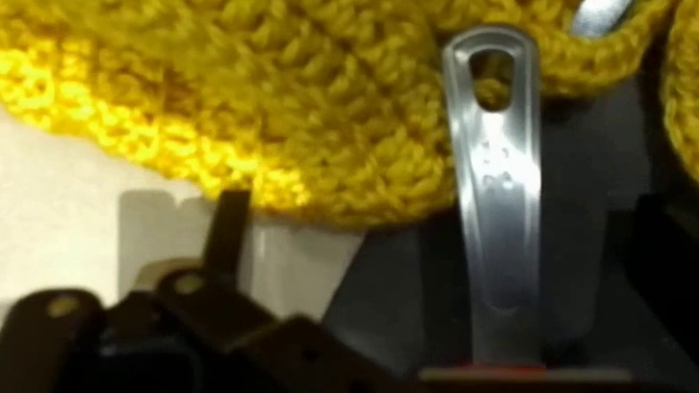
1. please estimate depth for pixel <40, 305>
I'd estimate 10.4 centimeters.
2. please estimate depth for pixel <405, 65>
I'd estimate 14.9 centimeters.
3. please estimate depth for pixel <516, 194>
I'd estimate 15.1 centimeters.
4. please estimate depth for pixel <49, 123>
I'd estimate 16.7 centimeters.
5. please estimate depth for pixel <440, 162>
I'd estimate 16.1 centimeters.
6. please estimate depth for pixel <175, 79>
I'd estimate 16.7 centimeters.
